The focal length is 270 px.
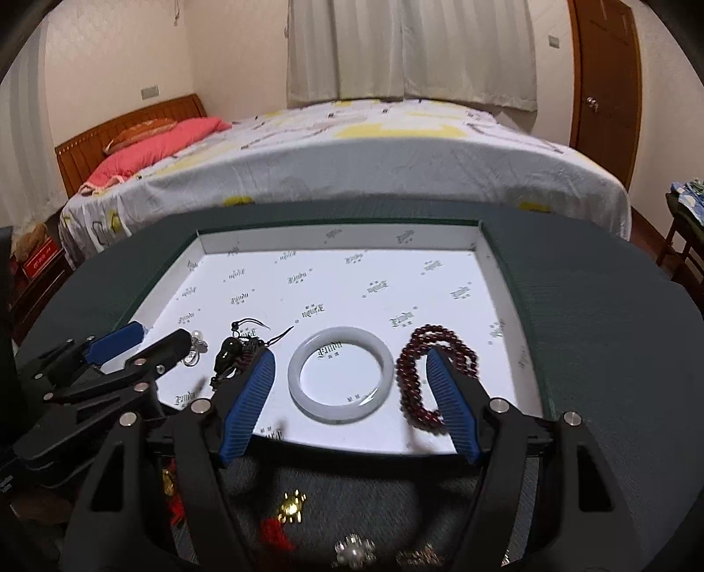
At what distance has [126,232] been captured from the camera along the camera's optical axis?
2.003ft

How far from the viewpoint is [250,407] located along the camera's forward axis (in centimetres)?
8.2

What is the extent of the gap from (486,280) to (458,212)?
181 millimetres

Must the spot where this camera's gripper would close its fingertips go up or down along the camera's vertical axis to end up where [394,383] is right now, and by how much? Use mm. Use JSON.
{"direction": "down", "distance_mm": 26}

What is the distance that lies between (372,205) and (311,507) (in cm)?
38.5

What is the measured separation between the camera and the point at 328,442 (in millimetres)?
136

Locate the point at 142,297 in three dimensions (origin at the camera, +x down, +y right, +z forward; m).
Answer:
(0.013, -0.208, 0.212)

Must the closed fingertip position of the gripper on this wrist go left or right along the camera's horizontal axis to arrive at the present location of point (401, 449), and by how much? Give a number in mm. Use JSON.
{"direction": "right", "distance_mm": 27}

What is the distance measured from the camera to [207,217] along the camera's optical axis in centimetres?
45.5

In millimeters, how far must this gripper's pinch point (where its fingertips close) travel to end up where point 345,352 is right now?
57

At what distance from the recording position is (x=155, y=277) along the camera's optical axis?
23.0cm

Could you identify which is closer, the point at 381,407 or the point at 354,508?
the point at 354,508

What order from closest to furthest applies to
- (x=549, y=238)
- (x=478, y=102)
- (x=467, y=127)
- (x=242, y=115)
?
(x=549, y=238)
(x=467, y=127)
(x=478, y=102)
(x=242, y=115)

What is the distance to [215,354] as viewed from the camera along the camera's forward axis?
0.624ft

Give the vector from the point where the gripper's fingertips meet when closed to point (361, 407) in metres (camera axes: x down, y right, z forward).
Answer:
(0.037, 0.005, 0.021)

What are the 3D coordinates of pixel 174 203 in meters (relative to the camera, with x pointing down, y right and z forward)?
(-0.196, -0.430, 0.540)

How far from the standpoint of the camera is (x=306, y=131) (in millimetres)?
613

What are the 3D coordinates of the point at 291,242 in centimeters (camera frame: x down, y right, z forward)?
(-4.4, -6.3, 28.4)

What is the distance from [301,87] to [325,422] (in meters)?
1.918

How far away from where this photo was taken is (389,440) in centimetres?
13.4

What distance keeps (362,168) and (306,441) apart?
41.4 cm

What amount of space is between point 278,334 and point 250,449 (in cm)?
9.2

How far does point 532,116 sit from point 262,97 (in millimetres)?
1896

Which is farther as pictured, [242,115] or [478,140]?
[242,115]

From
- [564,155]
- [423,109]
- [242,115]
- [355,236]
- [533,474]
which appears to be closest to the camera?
[533,474]

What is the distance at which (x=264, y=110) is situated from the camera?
1.620 metres

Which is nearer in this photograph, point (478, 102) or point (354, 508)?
point (354, 508)
